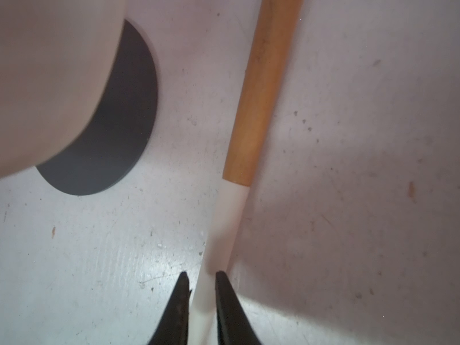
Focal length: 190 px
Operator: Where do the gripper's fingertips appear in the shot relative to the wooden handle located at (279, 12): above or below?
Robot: below
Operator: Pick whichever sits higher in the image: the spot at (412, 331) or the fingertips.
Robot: the fingertips
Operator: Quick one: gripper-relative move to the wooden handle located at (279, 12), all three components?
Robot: right 3.8 centimetres, up 11.2 centimetres, forward 5.9 centimetres
